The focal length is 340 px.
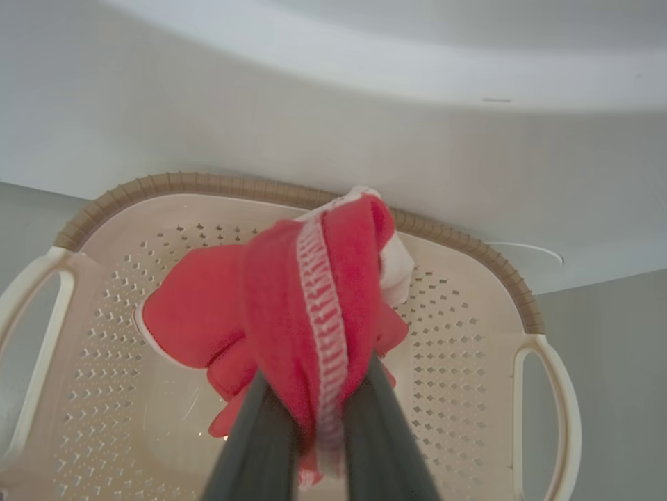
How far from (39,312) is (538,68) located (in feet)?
1.12

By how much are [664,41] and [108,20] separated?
0.712 ft

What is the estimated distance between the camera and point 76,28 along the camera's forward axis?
14.4 centimetres

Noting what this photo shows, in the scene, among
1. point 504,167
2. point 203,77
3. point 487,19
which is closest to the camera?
point 487,19

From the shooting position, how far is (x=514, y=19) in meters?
0.12

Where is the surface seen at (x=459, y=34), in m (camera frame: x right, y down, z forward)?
(0.048, -0.082, 0.131)

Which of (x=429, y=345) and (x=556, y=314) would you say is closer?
(x=429, y=345)

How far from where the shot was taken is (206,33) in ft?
0.47

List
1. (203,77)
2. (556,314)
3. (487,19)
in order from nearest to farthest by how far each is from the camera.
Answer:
(487,19) → (203,77) → (556,314)

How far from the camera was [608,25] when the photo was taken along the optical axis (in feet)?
0.39

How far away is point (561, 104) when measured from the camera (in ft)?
0.52

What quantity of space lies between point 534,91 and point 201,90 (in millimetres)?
160

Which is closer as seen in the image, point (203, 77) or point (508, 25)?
point (508, 25)

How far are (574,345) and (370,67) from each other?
0.45 meters

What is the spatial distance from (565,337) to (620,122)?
354 mm

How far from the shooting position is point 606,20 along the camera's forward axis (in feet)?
0.39

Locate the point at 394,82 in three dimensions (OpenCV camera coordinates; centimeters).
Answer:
(2.8, -7.7, 15.9)

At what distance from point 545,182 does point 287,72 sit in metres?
0.17

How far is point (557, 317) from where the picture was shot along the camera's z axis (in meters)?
0.43

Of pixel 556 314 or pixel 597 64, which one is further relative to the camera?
pixel 556 314

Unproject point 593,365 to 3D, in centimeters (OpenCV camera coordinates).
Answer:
(33.9, 15.0, 43.4)

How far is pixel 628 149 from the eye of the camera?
18.1 cm

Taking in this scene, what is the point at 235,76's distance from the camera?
0.17 metres
